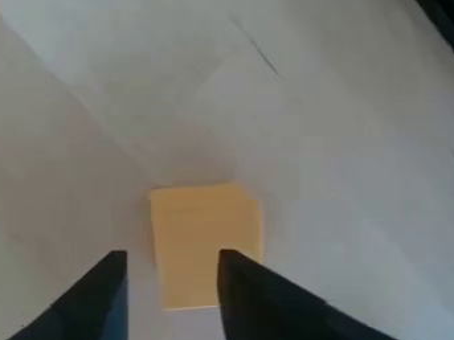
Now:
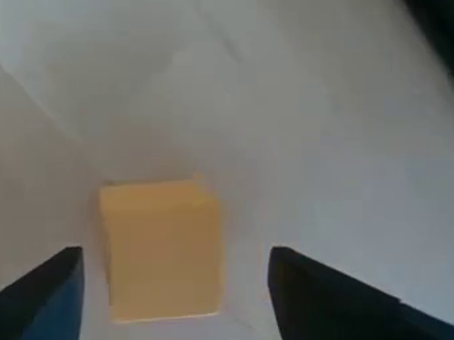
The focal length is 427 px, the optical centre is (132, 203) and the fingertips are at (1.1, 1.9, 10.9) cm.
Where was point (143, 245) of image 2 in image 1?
[189, 238]
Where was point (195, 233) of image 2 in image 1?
[235, 227]
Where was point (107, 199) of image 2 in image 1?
[154, 200]
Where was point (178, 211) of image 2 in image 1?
[219, 207]
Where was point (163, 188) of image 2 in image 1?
[205, 188]
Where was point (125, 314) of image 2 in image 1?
[172, 302]
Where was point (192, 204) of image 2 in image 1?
[232, 201]
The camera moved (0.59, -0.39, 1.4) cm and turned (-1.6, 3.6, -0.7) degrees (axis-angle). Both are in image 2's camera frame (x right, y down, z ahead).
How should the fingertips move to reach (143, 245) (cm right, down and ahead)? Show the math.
In image 1: (189, 238)
Lens distortion: small
With the camera's turn undone = (189, 238) rotated by (1.6, -3.6, 0.7) degrees = (161, 226)
Disparity in y = 226 - 245 = -19 px
Pixels from centre = 226 - 203 = 23 px
Depth = (focal length × move down - pixels from centre × move ahead) / disparity = (427 × (-0.39) - 23 × 1.4) / (-19) = (-166.53 - 32.2) / (-19) = -198.73 / (-19) = 10.5 cm
Right of the camera = (x - centre x) × depth / focal length = (143 - 132) × 10.5 / 427 = 0.3 cm
Down from the camera = (y - centre y) × depth / focal length = (245 - 203) × 10.5 / 427 = 1.0 cm
Offset = (right, down, depth) - fingertips = (0.3, 1.0, 10.5) - (1.1, 1.9, 10.9) = (-0.8, -0.9, -0.4) cm
Is that point where the fingertips would close? yes
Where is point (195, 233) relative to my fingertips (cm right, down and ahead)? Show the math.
In image 1: (235, 227)
Lens distortion: small
With the camera's turn undone = (235, 227) rotated by (1.6, -3.6, 0.7) degrees = (207, 216)
Disparity in y = 216 - 233 = -17 px
Pixels from centre = 216 - 203 = 13 px
Depth = (focal length × move down - pixels from centre × move ahead) / disparity = (427 × (-0.39) - 13 × 1.4) / (-17) = (-166.53 - 18.2) / (-17) = -184.73 / (-17) = 10.9 cm
Right of the camera = (x - centre x) × depth / focal length = (195 - 132) × 10.9 / 427 = 1.6 cm
Down from the camera = (y - centre y) × depth / focal length = (233 - 203) × 10.9 / 427 = 0.8 cm
Offset = (right, down, depth) - fingertips = (1.6, 0.8, 10.9) - (1.1, 1.9, 10.9) = (0.5, -1.1, 0.0) cm
Is that point where the fingertips would close? maybe
